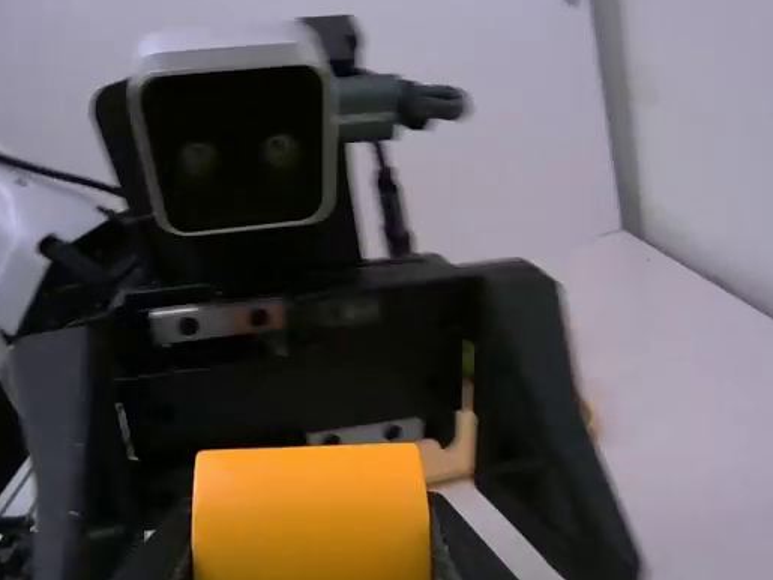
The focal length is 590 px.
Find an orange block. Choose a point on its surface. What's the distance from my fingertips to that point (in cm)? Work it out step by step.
Where the fingertips would meet: pixel (312, 528), depth ≈ 9.5 cm
Orange block: pixel (309, 538), depth ≈ 7.8 cm
Ahead = object depth - fingertip depth = 7.8 - 9.5 = -1.7 cm
Right of the fingertips ≈ 0.0 cm
Down from the fingertips ≈ -0.5 cm
Distance = √(ahead² + right² + down²) = √((-1.7)² + 0.0² + (-0.5)²) = 1.8 cm
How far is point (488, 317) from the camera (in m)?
0.15
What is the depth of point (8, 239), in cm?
24.1
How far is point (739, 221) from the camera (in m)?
0.59
